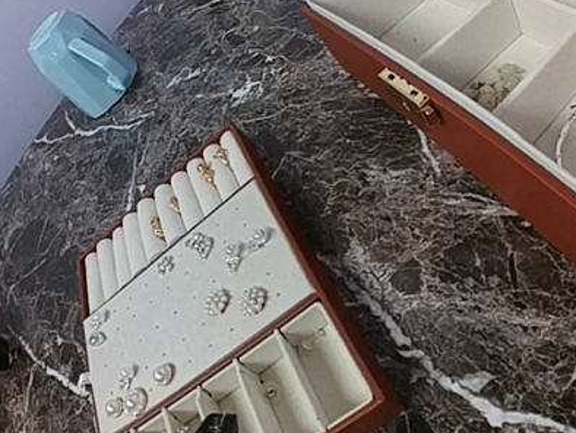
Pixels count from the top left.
Tell which is farther away: the surface at (104, 51) or the compartment tray at (179, 334). Answer: surface at (104, 51)
Tell which is farther away: the surface at (287, 297) or the surface at (363, 111). Answer: surface at (363, 111)
Tell which is farther away: the surface at (266, 237) or the surface at (562, 113). Answer: surface at (266, 237)
